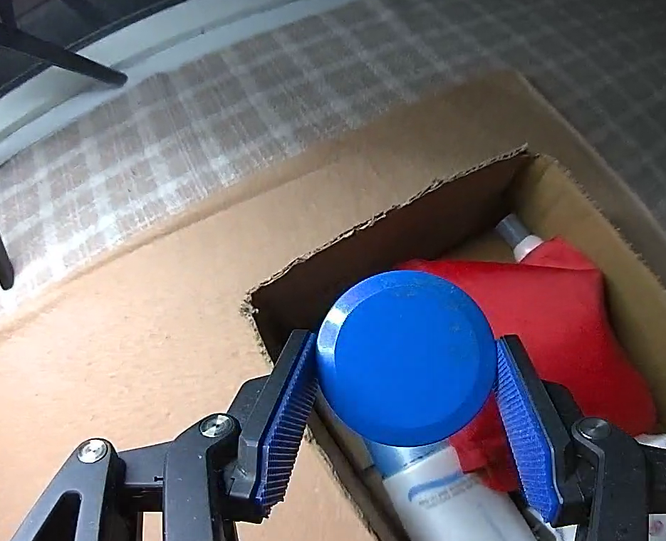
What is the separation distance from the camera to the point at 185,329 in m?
0.231

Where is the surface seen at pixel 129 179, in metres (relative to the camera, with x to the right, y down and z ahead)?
(-0.141, -0.057, 0.271)

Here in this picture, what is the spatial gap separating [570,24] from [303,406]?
0.429 m

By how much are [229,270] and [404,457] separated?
0.448ft

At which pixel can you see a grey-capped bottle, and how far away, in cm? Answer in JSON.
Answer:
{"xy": [512, 231], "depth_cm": 23.3}

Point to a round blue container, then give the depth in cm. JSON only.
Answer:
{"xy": [407, 359], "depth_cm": 10.9}

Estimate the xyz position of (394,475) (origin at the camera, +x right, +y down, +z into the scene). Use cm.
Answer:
(2.4, 9.2, 17.9)

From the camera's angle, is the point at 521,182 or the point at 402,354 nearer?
the point at 402,354

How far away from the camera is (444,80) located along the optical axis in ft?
0.985

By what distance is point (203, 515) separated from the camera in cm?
6.1

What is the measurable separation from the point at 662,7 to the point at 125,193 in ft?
2.088

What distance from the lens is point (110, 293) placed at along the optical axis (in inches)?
9.41

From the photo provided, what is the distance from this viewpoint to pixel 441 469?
168mm

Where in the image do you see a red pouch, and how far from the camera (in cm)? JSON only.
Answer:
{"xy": [545, 310], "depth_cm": 17.8}

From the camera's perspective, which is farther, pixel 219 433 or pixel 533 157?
pixel 533 157

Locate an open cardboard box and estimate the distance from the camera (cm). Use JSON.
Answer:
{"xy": [617, 239], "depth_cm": 18.0}

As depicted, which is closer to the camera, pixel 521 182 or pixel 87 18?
pixel 521 182

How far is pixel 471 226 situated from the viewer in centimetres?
23.0

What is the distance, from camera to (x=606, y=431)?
70 millimetres

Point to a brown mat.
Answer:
(45, 416)

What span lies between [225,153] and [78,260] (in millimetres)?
122

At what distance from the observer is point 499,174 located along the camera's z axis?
0.206 metres
